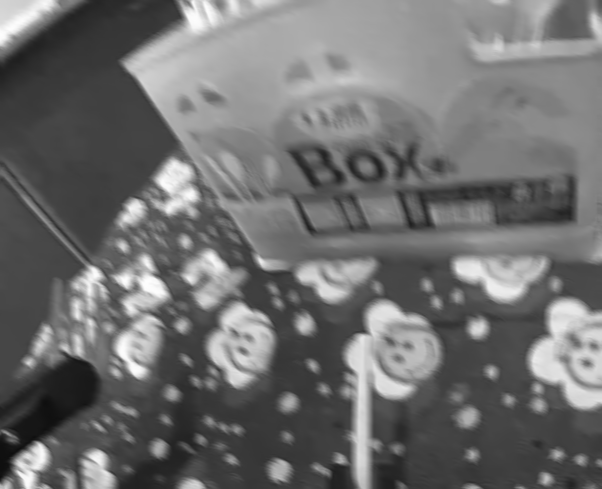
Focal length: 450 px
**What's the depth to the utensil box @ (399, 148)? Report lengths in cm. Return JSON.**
{"result_cm": 16.5}

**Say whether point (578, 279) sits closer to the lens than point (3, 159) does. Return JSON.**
{"result": true}

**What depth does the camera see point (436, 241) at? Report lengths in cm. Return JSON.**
{"result_cm": 19.1}

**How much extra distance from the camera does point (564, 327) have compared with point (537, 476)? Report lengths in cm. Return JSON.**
{"result_cm": 2.8}

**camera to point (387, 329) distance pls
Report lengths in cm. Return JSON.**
{"result_cm": 18.0}

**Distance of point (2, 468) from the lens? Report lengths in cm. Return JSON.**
{"result_cm": 10.2}

